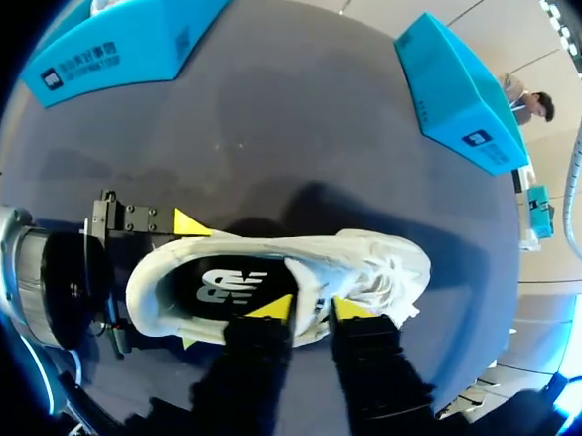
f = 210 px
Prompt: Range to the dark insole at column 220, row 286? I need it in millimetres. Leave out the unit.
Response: 159

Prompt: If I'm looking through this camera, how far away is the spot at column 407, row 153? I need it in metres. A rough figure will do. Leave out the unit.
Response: 0.28

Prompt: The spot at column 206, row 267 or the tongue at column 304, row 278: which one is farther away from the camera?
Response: spot at column 206, row 267

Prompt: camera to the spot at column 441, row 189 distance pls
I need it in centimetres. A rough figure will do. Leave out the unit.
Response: 30

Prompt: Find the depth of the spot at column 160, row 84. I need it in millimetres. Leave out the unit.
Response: 201

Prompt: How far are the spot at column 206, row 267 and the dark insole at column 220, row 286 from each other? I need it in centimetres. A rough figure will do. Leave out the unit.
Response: 2

